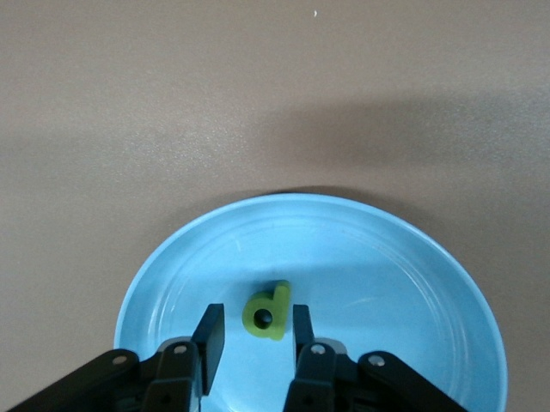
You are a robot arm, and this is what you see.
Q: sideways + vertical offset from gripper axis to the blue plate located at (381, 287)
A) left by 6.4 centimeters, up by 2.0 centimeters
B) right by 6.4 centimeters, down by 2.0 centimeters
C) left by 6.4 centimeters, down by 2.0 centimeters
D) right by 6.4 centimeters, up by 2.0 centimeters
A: D)
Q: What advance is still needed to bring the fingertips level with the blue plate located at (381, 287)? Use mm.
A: 12 millimeters
